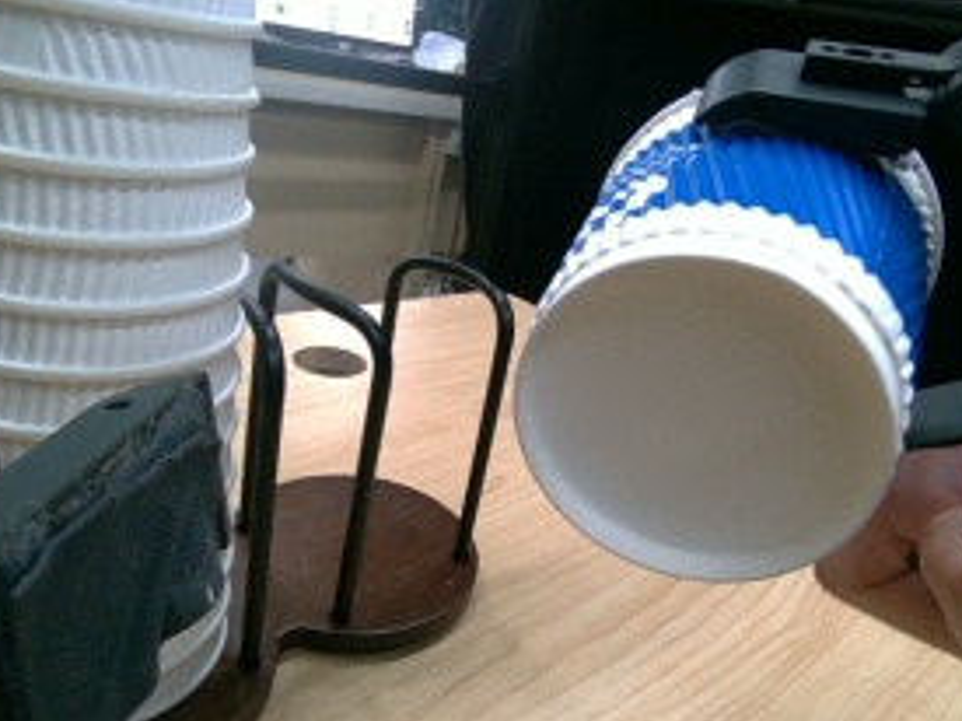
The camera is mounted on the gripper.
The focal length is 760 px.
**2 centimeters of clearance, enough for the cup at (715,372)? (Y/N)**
N

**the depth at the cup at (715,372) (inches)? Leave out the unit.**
4.1

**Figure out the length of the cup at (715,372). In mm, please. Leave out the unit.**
73

